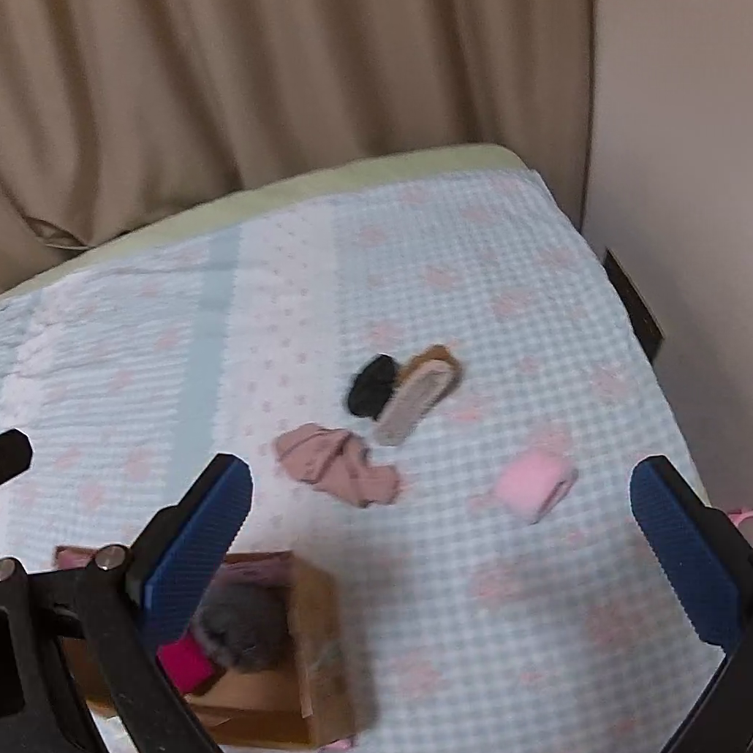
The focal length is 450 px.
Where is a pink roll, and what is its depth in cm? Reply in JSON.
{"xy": [540, 477], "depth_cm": 38.4}
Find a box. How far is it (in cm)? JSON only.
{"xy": [289, 691], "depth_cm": 30.1}
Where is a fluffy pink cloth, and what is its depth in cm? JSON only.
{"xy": [321, 458], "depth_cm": 44.5}
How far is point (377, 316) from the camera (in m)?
0.592
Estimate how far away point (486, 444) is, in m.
0.457
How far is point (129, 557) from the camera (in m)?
0.062
